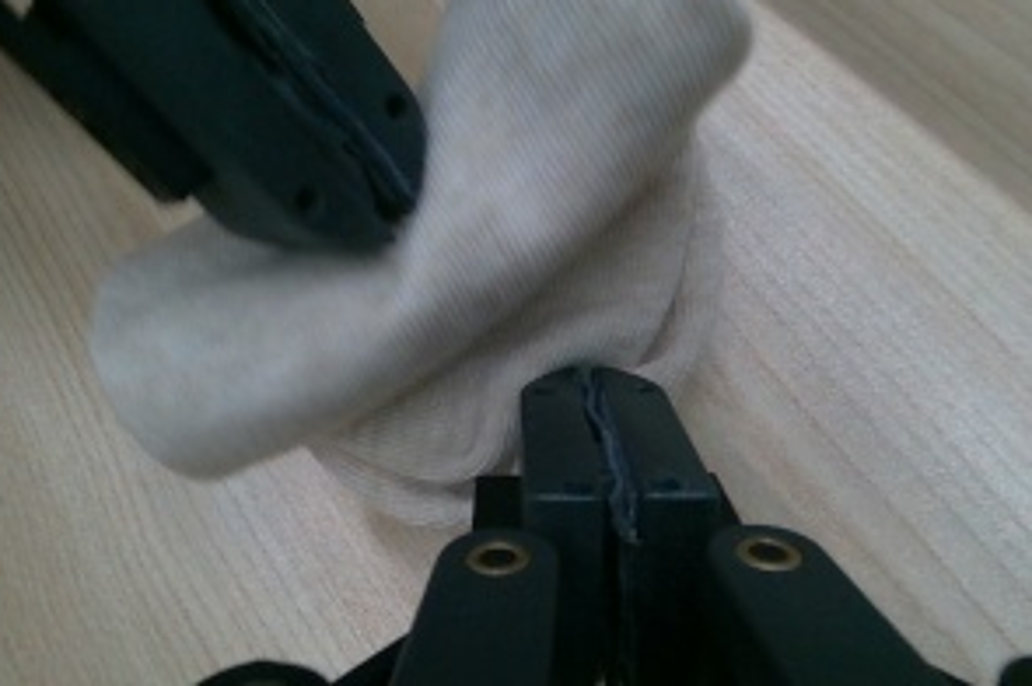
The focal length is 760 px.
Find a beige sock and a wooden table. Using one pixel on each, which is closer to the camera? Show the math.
Beige sock: at (481, 257), depth ≈ 8.5 cm
Wooden table: at (970, 344), depth ≈ 11.4 cm
Depths: 8.5 < 11.4
Closer to the camera: beige sock
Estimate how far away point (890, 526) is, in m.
0.108
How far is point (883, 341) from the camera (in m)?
0.116
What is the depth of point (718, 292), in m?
0.121
